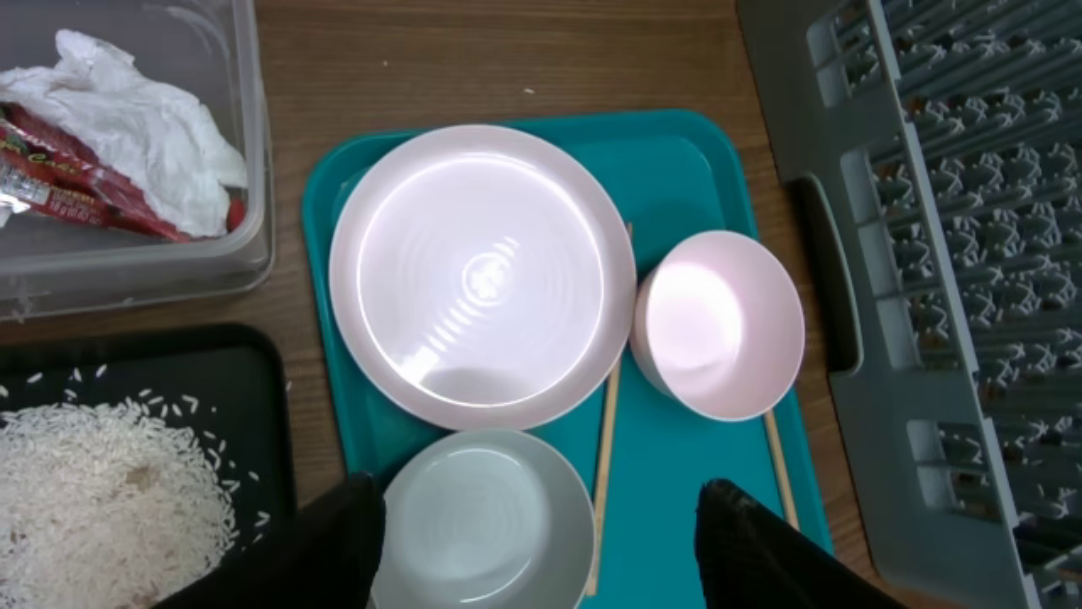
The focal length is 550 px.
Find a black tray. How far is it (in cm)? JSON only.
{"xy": [212, 362], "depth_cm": 29.4}
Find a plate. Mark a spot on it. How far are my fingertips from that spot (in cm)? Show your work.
Where the fingertips would meet: pixel (537, 500), depth ≈ 9.5 cm
Plate: pixel (482, 263), depth ≈ 34.6 cm
Forward = object depth − fingertip depth = 34.6 − 9.5 = 25.1 cm
Right of the fingertips ≈ -3.7 cm
Down from the fingertips ≈ -6.1 cm
Total distance = √(forward² + right² + down²) = √(25.1² + (-3.7)² + (-6.1)²) = 26.1 cm
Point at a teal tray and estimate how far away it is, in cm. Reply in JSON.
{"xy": [660, 154], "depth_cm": 40.0}
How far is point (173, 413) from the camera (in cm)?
28.5
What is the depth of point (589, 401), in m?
0.357
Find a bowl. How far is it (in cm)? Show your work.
Position in the image: (719, 313)
Opposite edges: (659, 265), (785, 391)
Apparent span = √((785 − 659)² + (391 − 265)²) = 178 px
True span ≈ 11.5 cm
Depth = focal length × true span ÷ apparent span = 550 × 11.5 ÷ 178 = 35.5 cm
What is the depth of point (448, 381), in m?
0.329
